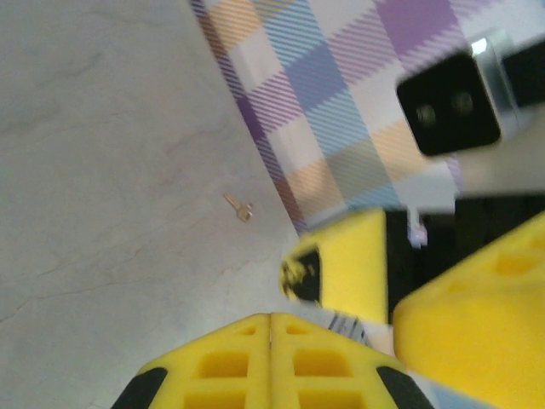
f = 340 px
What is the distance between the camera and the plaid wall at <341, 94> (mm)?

569

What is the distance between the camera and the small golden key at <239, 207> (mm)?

470

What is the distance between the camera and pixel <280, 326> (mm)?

80

